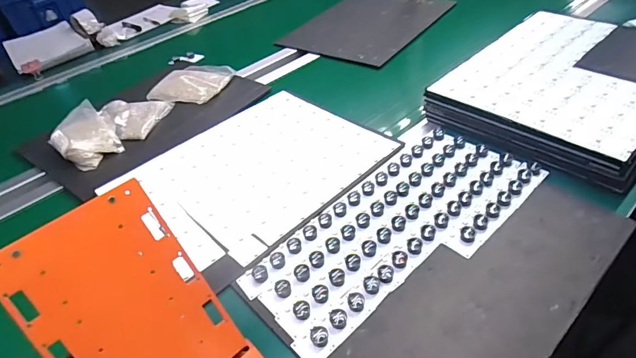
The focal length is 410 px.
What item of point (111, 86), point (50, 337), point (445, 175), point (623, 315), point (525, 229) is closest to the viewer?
point (50, 337)

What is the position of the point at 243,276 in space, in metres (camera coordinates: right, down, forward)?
(-0.108, 0.143, 0.599)

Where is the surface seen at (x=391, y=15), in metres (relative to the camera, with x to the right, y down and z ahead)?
(0.219, -0.492, 1.231)

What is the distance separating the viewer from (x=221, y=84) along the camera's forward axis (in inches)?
39.64

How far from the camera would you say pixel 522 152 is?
0.72m

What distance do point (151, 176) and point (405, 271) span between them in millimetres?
505

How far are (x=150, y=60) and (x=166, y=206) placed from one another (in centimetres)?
84.5

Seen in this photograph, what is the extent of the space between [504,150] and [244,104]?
1.879 ft

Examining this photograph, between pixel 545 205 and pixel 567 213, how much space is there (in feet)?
0.10

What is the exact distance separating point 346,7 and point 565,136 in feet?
2.59

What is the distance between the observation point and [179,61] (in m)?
1.17

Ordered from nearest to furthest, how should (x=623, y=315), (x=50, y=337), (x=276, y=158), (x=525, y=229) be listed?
(x=50, y=337)
(x=525, y=229)
(x=276, y=158)
(x=623, y=315)

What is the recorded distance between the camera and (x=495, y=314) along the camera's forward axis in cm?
51.7

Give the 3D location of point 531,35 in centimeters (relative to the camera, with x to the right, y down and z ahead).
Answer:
(46.8, -31.5, 90.0)

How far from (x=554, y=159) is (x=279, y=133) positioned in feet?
1.69

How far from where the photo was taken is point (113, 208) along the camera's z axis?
438mm

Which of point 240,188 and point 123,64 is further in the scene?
point 123,64

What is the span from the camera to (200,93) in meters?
0.97

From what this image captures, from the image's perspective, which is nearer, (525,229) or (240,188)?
(525,229)

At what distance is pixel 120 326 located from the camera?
426 mm

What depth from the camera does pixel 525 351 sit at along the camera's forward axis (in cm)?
48.1

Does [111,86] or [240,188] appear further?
[111,86]

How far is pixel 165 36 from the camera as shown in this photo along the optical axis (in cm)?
140.4
